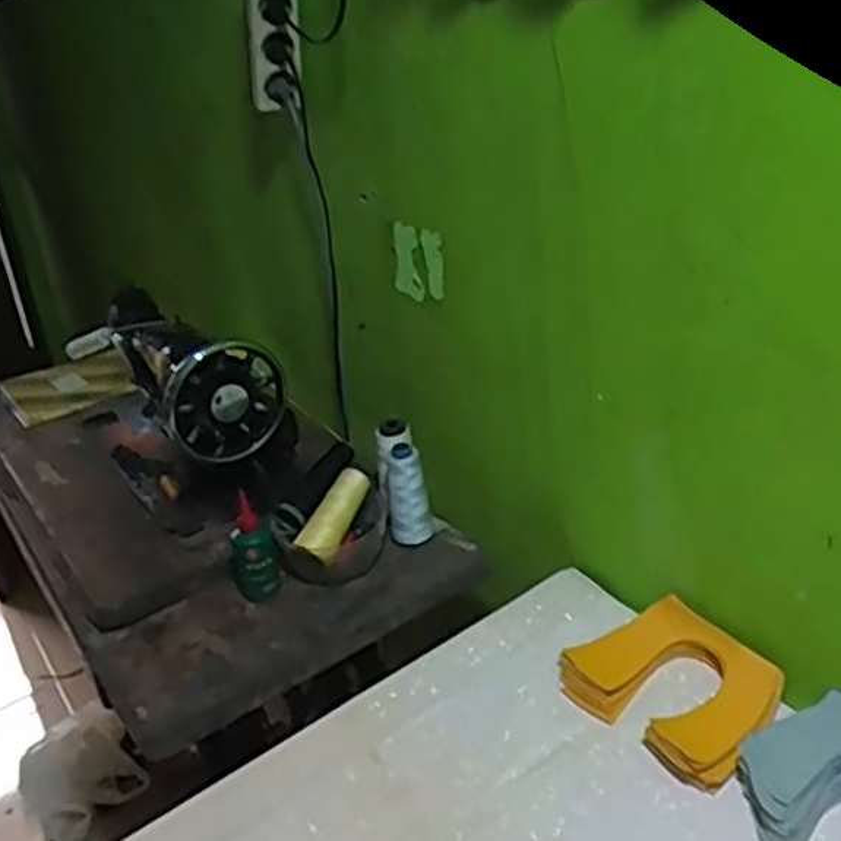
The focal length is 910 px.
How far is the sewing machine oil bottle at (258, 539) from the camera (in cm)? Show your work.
Edge pixels: (240, 490), (262, 602)
Physical span ≈ 11.8 cm
Span in pixels = √((262 - 240)² + (602 - 490)²) = 114 px
Distance from the camera = focal length · physical span / span in pixels = 910 · 11.8 / 114 = 94.2 cm
